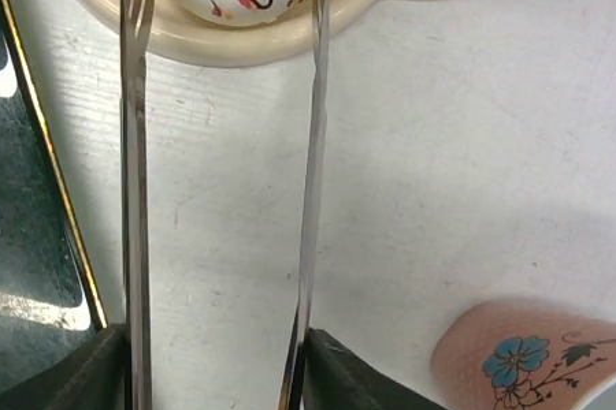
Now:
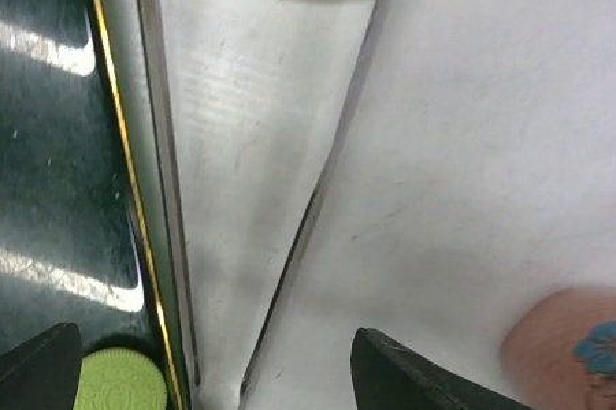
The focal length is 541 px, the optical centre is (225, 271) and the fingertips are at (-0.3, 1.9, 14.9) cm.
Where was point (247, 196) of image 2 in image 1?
[187, 247]
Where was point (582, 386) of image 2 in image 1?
[490, 398]
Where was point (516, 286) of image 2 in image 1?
[438, 305]
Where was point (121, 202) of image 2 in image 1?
[70, 262]
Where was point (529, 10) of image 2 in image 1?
[421, 63]
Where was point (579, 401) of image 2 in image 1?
out of view
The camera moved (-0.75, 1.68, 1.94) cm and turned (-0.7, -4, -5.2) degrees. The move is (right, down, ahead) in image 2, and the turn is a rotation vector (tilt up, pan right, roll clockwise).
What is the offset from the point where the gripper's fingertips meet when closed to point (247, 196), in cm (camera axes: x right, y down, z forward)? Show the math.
Match in image 1: (187, 247)
Lens distortion: small
With the camera's turn undone = (187, 247) rotated by (0.7, 4, 5.2) degrees = (227, 239)
Shift in y = 239 − 196 = 43 px
Pixels from centre = 239 − 271 = -32 px
Depth = (focal length × move down − pixels from centre × move ahead) / shift = (541 × 1.68 − (-32) × 1.94) / 43 = (908.88 − (-62.08)) / 43 = 970.96 / 43 = 22.6 cm
Right of the camera = (x − centre x) × depth / focal length = (247 − 225) × 22.6 / 541 = 0.9 cm
Down from the camera = (y − centre y) × depth / focal length = (196 − 271) × 22.6 / 541 = -3.1 cm
Offset = (right, down, depth) − fingertips = (0.9, -3.1, 22.6) − (-0.3, 1.9, 14.9) = (1.2, -5.0, 7.7) cm
Between the fingers? no
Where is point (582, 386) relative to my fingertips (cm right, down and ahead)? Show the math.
Match in image 1: (490, 398)
Lens distortion: small
With the camera's turn undone = (490, 398) rotated by (0.7, 4, 5.2) degrees = (525, 422)
Shift in x = 525 − 582 = -57 px
Pixels from centre = 525 − 225 = 300 px
Depth = (focal length × move right − pixels from centre × move ahead) / shift = (541 × (-0.75) − 300 × 1.94) / (-57) = (-405.75 − 582) / (-57) = -987.75 / (-57) = 17.3 cm
Right of the camera ≈ 11.6 cm
Down from the camera ≈ 3.7 cm
Offset = (right, down, depth) − fingertips = (11.6, 3.7, 17.3) − (-0.3, 1.9, 14.9) = (11.9, 1.8, 2.4) cm
Between the fingers? no
